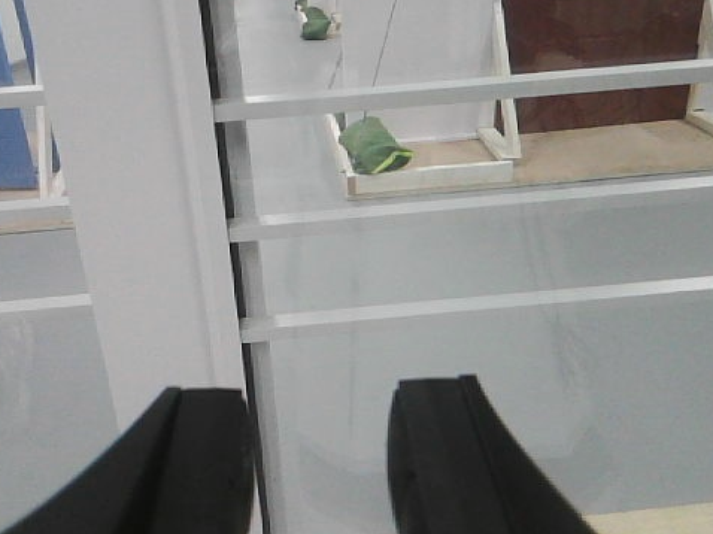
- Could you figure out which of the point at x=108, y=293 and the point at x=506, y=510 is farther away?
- Out of the point at x=108, y=293 and the point at x=506, y=510, the one further from the camera is the point at x=108, y=293.
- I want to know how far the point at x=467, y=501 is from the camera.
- The camera is separated from the point at x=467, y=501 by 8.7 cm.
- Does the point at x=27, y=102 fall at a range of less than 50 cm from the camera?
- Yes
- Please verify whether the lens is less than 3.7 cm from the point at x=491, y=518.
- No
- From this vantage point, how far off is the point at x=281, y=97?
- From the look of it, the point at x=281, y=97 is 37.4 cm from the camera.
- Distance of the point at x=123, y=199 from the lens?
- The picture puts the point at x=123, y=199 at a depth of 37.1 cm.
